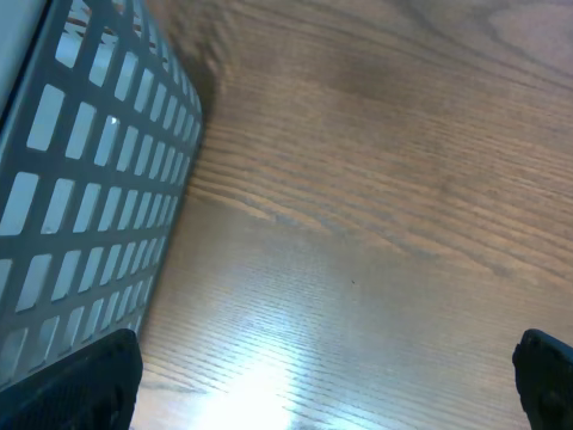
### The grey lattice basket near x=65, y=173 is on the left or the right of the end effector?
left

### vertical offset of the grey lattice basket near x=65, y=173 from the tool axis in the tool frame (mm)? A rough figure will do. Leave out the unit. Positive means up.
11

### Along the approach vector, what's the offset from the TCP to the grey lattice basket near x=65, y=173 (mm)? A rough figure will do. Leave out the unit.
99

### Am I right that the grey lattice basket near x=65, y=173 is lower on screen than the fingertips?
no

